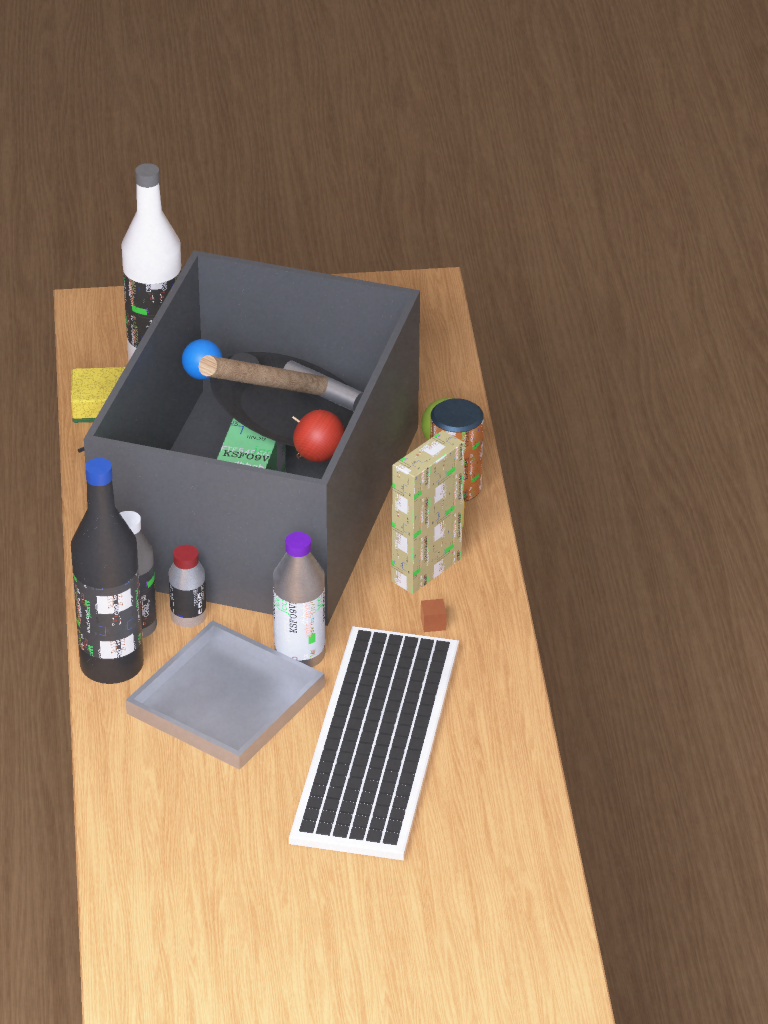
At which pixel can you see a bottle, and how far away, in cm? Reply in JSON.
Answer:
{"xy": [299, 602], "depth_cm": 374.2}

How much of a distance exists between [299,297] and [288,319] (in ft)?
0.134

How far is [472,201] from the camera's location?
18.961ft

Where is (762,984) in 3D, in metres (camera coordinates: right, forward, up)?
(0.514, 4.356, -0.641)

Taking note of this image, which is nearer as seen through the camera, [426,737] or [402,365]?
[426,737]

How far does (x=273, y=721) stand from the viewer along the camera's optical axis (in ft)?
12.175

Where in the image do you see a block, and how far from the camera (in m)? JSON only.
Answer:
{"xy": [433, 615], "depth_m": 3.846}

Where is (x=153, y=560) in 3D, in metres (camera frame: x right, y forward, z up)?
(-0.273, 3.807, -0.058)

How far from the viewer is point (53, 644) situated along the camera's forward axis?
4.871 meters

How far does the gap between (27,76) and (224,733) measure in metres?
2.651

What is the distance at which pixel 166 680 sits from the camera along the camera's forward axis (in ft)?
12.433

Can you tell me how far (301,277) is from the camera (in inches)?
159.51

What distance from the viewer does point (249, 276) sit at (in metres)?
4.075

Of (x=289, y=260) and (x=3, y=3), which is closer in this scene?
(x=289, y=260)

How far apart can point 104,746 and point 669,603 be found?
146.2cm

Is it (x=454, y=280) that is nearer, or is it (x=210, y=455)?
(x=210, y=455)

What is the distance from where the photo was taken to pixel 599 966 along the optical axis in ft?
11.331

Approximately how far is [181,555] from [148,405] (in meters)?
0.260

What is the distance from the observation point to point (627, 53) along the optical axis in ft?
20.221
